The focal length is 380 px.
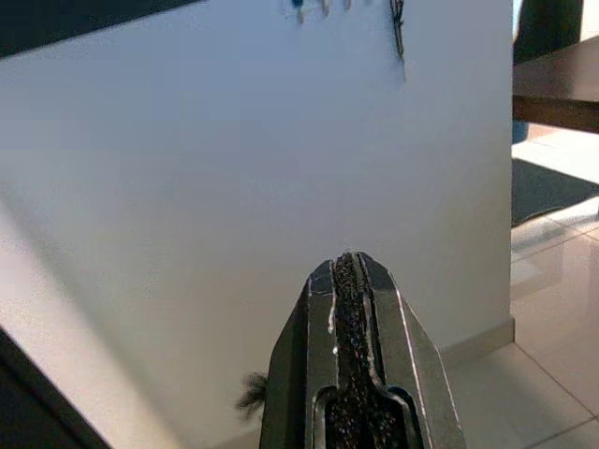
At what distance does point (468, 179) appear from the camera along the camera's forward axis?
2.569 ft

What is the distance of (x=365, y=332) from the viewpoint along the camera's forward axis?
7.4 centimetres

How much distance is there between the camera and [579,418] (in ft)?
2.716

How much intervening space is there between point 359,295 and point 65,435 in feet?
2.065

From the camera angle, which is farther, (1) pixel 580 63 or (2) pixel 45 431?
(1) pixel 580 63

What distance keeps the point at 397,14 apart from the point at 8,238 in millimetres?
657

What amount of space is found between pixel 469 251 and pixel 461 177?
0.594ft

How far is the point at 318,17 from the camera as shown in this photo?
568mm

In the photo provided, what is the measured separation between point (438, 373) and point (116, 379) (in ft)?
2.542

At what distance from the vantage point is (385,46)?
0.613m

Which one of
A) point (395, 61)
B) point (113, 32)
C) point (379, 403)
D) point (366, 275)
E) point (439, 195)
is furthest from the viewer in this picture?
point (439, 195)

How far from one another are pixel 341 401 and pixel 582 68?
42.03 inches

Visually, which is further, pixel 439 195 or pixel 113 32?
pixel 439 195

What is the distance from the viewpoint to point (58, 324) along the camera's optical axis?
22.95 inches

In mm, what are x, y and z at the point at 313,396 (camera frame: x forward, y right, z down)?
(64, 2, 29)

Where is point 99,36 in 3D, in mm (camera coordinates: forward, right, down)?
(495, -266, -245)

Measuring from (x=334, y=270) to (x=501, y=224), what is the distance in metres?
0.873

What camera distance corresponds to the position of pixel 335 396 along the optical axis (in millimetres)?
64

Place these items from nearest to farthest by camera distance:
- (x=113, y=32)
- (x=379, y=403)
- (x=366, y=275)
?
(x=379, y=403) < (x=366, y=275) < (x=113, y=32)

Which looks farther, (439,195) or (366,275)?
(439,195)

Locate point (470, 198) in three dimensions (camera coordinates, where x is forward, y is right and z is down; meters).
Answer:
(0.802, 0.356, -0.052)

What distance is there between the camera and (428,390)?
0.216 feet

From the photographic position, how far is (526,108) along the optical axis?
2.534ft
